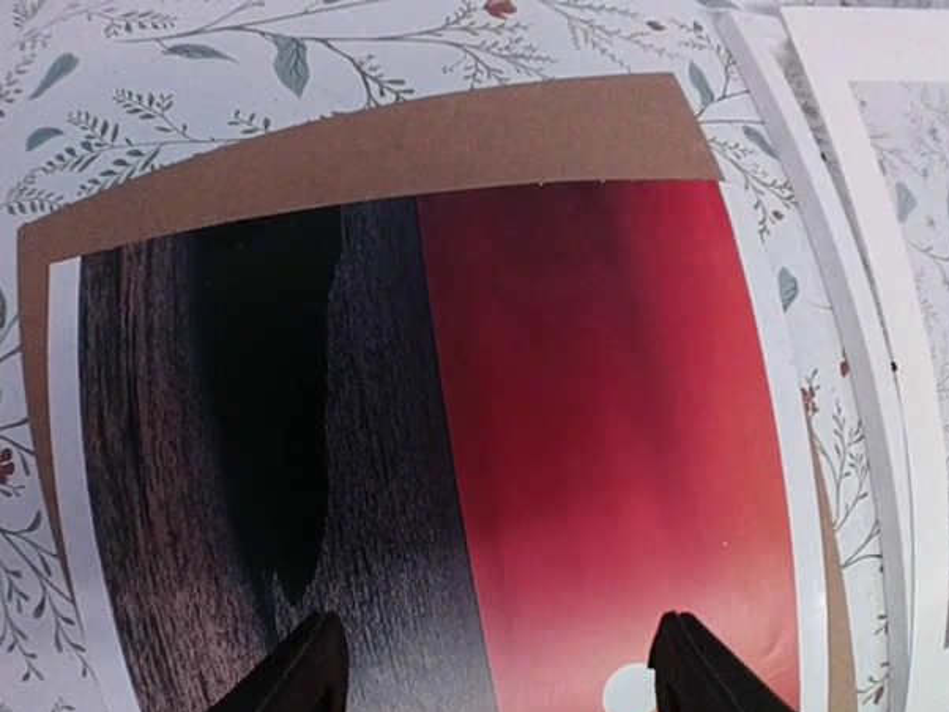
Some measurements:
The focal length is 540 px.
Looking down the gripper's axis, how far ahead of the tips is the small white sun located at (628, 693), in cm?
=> 4.2 centimeters
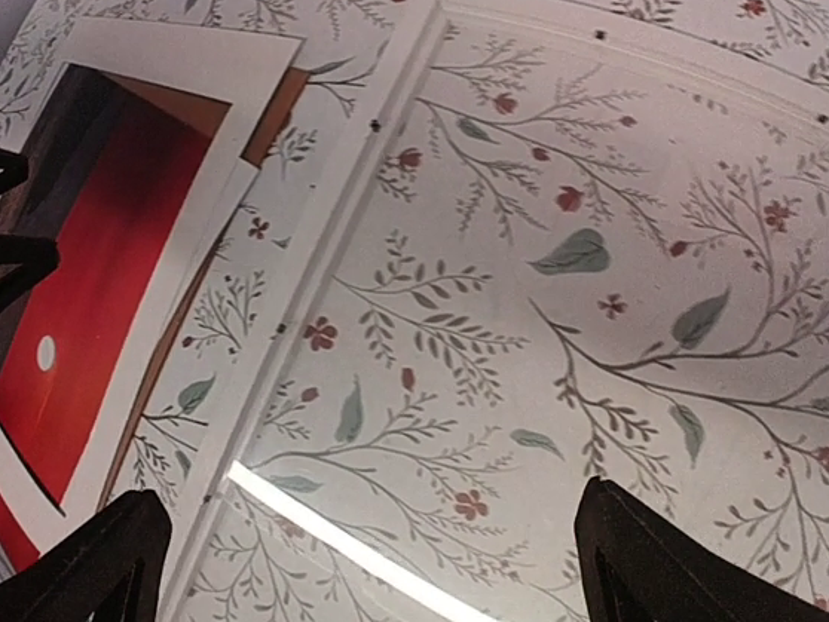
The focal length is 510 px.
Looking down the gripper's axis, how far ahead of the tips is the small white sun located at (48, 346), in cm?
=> 20.3 centimeters
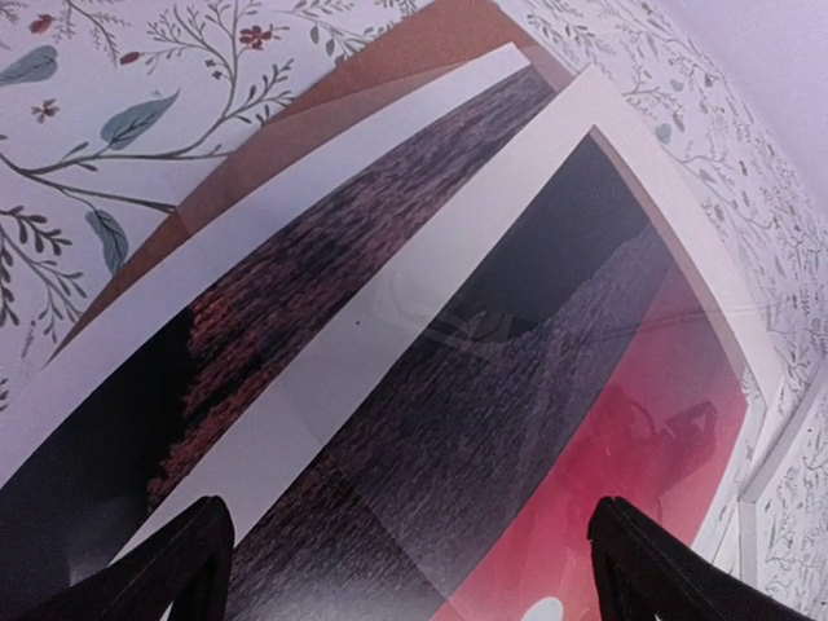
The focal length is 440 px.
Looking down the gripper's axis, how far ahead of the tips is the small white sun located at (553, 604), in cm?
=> 2.0 centimeters
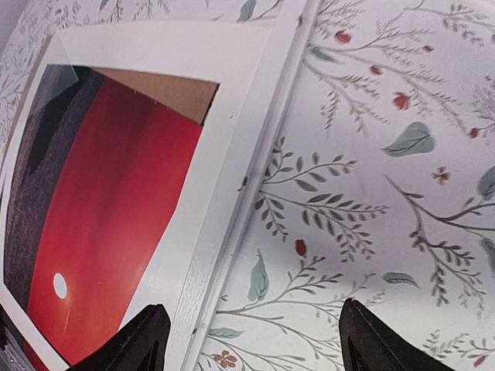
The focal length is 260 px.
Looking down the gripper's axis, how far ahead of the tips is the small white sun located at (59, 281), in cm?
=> 7.8 centimeters
